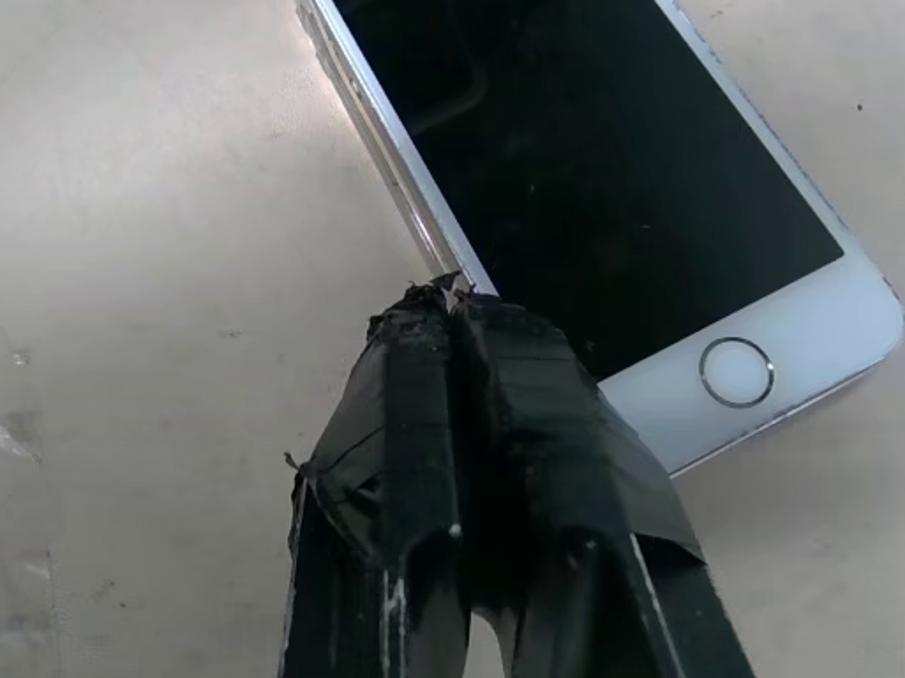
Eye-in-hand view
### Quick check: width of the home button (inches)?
around 0.4 in

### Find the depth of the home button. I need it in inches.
around 3.9 in

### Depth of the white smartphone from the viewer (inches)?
around 4.4 in

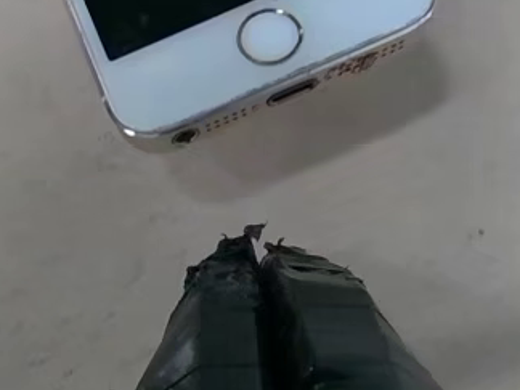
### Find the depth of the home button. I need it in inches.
around 4.2 in

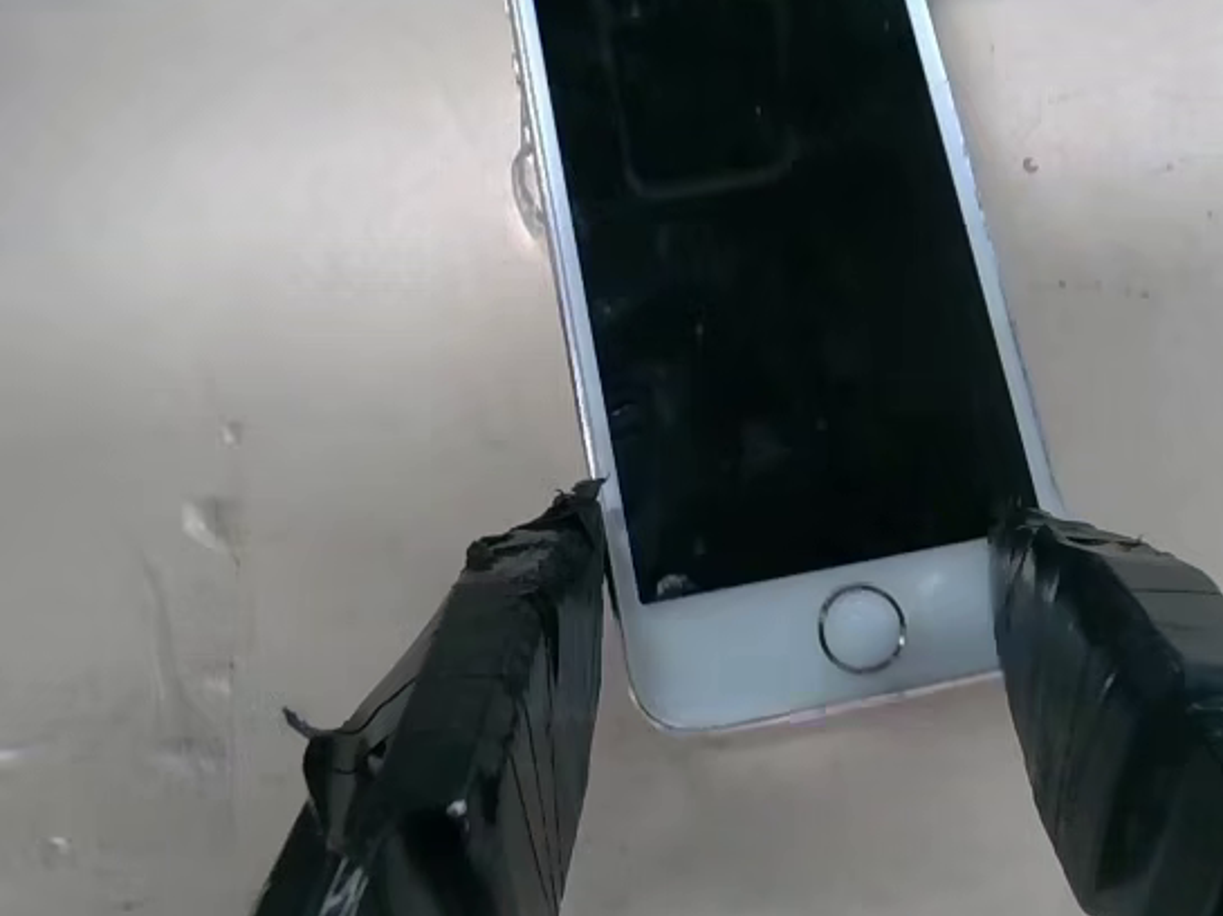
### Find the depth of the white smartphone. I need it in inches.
around 4.3 in

